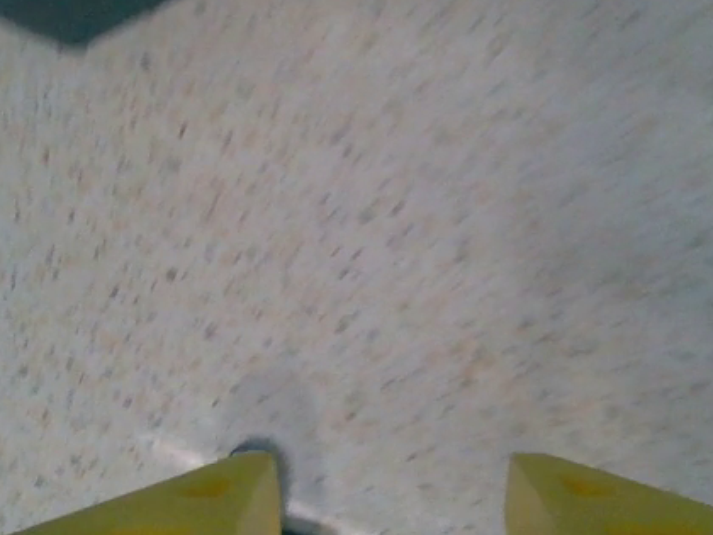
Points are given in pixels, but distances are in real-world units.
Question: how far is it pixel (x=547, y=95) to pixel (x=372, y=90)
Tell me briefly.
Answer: About 2.1 inches apart.

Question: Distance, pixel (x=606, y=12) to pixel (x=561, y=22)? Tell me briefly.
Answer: That's roughly 0.5 inches.

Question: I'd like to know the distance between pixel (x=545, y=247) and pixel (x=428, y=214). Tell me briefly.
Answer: approx 1.4 inches

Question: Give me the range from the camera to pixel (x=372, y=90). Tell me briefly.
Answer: Looks like 8.0 inches.

